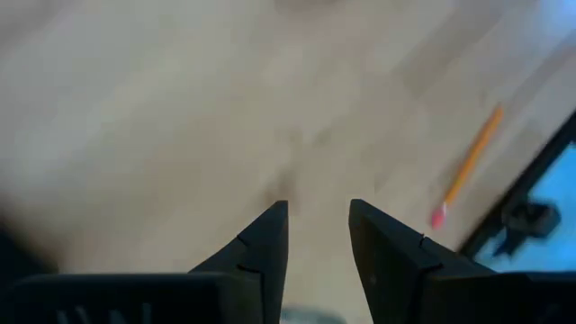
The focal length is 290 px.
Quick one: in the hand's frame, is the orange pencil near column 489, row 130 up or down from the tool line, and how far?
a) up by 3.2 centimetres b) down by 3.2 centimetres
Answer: b) down by 3.2 centimetres
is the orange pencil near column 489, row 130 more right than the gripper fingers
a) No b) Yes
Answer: b) Yes
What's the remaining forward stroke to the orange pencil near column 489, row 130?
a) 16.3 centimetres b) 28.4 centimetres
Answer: b) 28.4 centimetres
